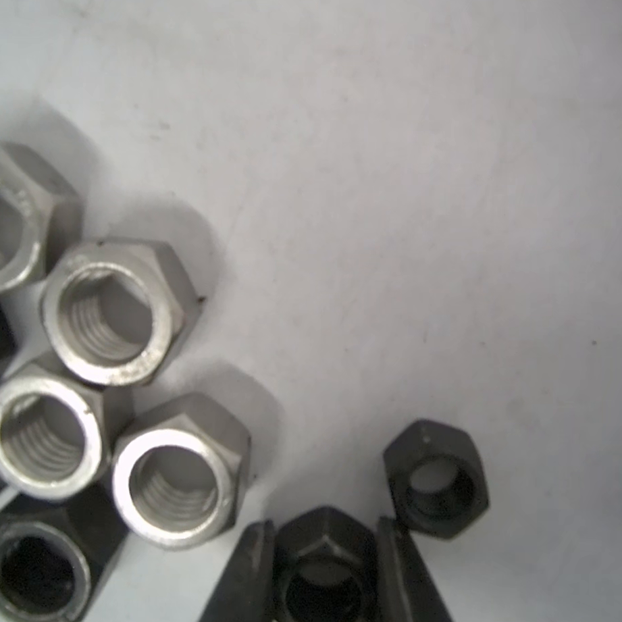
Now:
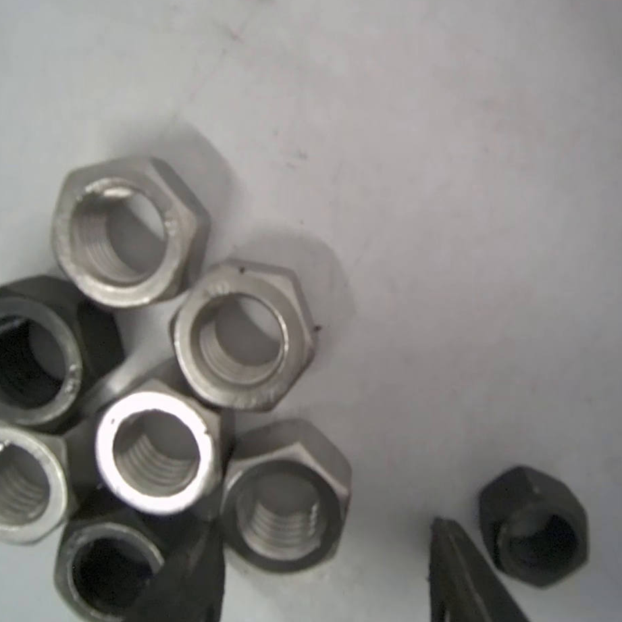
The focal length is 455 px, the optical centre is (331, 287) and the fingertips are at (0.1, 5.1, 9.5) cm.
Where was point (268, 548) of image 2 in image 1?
[168, 524]
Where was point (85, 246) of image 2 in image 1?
out of view
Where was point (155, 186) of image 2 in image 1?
[6, 170]
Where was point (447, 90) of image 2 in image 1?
[299, 43]
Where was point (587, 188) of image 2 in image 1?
[451, 128]
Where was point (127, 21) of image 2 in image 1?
out of view
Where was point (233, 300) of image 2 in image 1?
[108, 277]
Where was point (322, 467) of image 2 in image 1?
[210, 436]
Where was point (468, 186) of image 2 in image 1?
[332, 138]
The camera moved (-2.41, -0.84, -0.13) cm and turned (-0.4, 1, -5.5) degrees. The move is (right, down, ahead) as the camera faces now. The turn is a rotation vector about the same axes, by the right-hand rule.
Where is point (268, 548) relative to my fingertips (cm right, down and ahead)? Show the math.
Same point in image 1: (168, 524)
Lens distortion: small
Corrected for the turn = (168, 524) rotated by (0.4, -1, 5.5) degrees = (138, 504)
Shift in x = 138 - 268 = -130 px
Pixels from centre = 138 - 331 = -193 px
Depth = (focal length * move right - pixels from centre * move ahead) / shift = (455 * (-2.41) - (-193) * (-0.13)) / (-130) = (-1096.55 - 25.09) / (-130) = -1121.64 / (-130) = 8.6 cm
Right of the camera: about -1.2 cm
Down from the camera: about 4.7 cm
From the fingertips = (right, down, depth) - fingertips = (-1.2, 4.7, 8.6) - (0.1, 5.1, 9.5) = (-1.3, -0.4, -0.9) cm
Would closing now pinch that exact spot? yes
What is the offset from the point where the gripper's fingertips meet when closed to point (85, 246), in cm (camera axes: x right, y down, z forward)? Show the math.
Same point in image 1: out of view, so can't triangulate
Depth by eye: about 8.1 cm
Right of the camera = (x - centre x) * depth / focal length = (85 - 331) * 8.1 / 455 = -4.4 cm
Down from the camera = (y - centre y) * depth / focal length = (246 - 287) * 8.1 / 455 = -0.7 cm
From the fingertips = (right, down, depth) - fingertips = (-4.4, -0.7, 8.1) - (0.1, 5.1, 9.5) = (-4.5, -5.8, -1.4) cm
Would closing now pinch that exact spot? no
